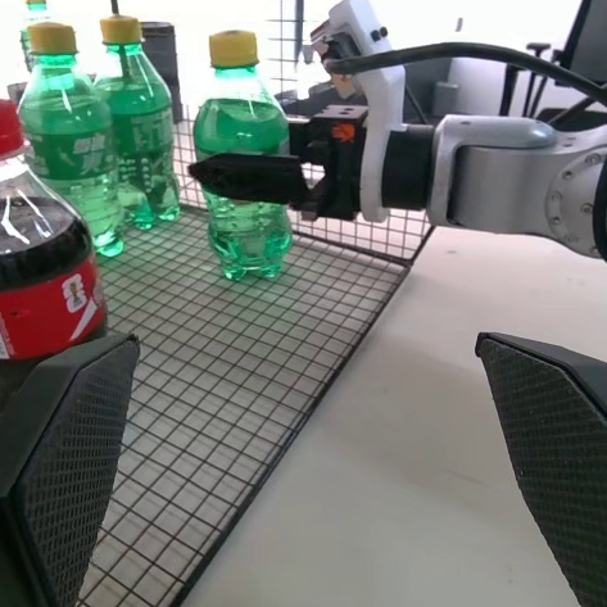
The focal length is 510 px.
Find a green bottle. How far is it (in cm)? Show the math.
Pixel: (131, 86)
Edges: (116, 15), (160, 220)
Size in the image = √((160 - 116)² + (220 - 15)²) = 210 px
Real size ≈ 15.6 cm
Distance from the camera = focal length · real size / size in the image = 510 · 15.6 / 210 = 37.9 cm
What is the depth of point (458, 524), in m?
0.21
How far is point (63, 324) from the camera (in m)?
0.20
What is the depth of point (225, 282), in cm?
36.7
